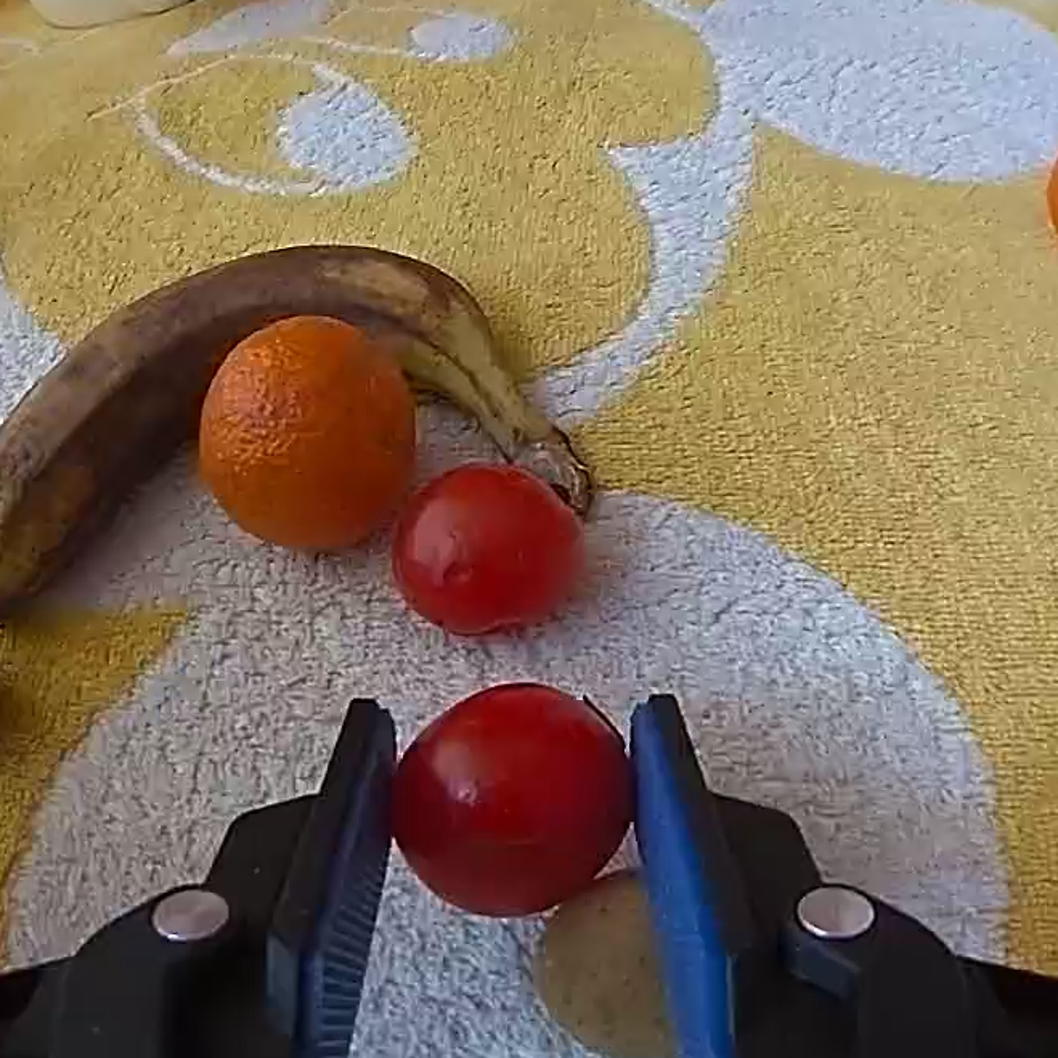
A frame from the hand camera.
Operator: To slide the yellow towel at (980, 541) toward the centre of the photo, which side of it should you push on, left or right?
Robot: right
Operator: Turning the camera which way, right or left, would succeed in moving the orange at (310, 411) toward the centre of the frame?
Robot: left
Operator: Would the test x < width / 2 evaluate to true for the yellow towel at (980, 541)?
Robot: no
